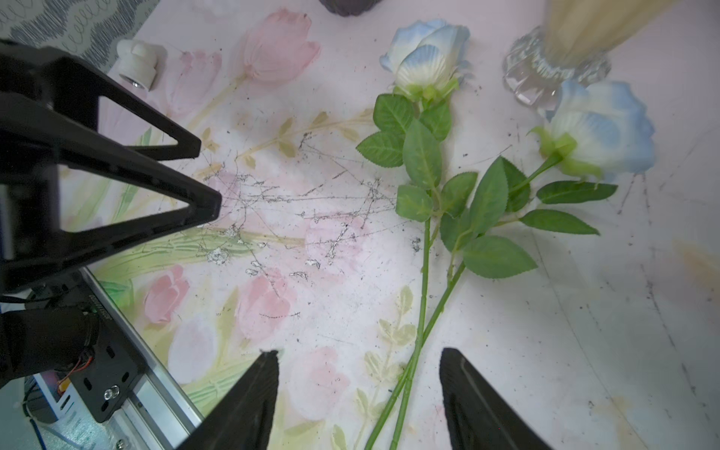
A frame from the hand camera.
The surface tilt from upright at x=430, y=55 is 51°.
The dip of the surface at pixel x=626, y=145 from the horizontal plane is 40°.
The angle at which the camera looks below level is 75°.
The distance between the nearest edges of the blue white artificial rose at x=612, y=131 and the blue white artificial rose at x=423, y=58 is 82 mm.
